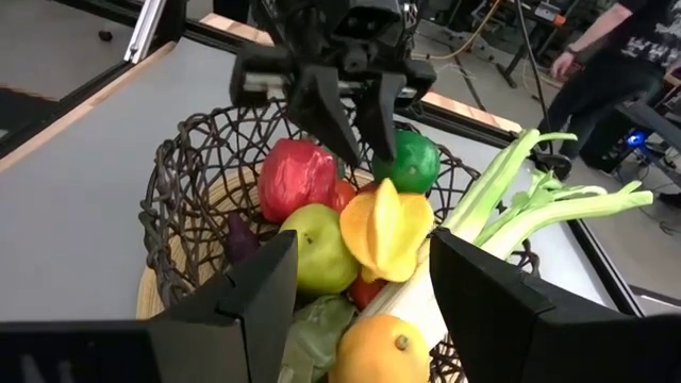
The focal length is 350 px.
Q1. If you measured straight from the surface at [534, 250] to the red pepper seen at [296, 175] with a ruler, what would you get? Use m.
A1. 0.374

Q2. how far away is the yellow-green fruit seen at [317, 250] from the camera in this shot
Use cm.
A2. 26.2

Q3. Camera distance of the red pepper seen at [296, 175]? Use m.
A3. 0.313

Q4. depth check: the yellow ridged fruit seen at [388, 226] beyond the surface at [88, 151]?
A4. no

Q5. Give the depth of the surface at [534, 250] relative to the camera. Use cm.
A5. 48.6

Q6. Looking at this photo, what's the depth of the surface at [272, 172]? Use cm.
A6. 31.7

